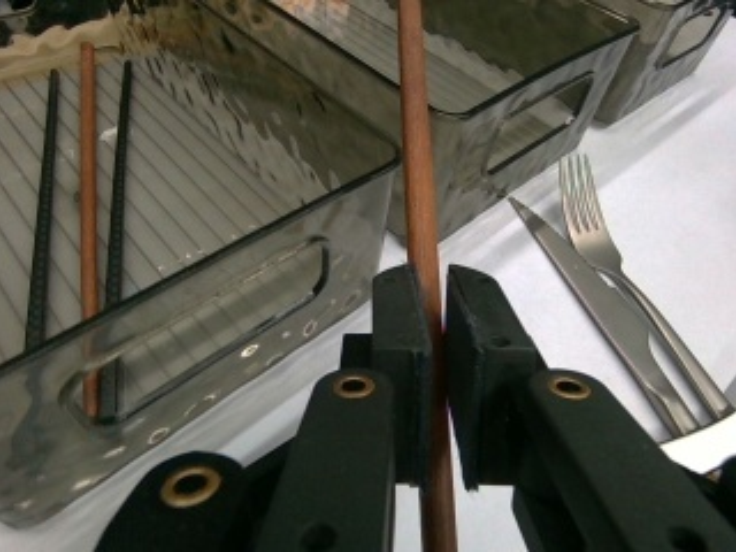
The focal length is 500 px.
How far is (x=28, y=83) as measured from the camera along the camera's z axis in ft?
0.958

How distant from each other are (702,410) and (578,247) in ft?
0.300

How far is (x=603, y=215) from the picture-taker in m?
0.271

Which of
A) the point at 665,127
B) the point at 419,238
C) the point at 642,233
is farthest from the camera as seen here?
the point at 665,127

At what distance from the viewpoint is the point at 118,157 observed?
258mm

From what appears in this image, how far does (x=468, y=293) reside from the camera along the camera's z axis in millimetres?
94

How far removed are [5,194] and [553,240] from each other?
266mm

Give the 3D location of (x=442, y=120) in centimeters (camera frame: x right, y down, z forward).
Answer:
(2.7, -5.7, 18.1)

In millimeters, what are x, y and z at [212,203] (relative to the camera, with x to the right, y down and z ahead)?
(-76, -35, 247)

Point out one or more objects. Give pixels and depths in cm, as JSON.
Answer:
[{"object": "brown wooden chopstick", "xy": [419, 173], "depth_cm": 12.2}]

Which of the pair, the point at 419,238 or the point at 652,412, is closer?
the point at 419,238

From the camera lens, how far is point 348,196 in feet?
0.503

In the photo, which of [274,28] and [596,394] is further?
[274,28]

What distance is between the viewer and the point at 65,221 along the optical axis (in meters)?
0.232

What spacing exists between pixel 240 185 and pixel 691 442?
0.226 metres

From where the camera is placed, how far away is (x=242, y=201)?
0.249 m

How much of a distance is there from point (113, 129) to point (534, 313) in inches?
9.44

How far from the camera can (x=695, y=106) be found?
0.353 meters
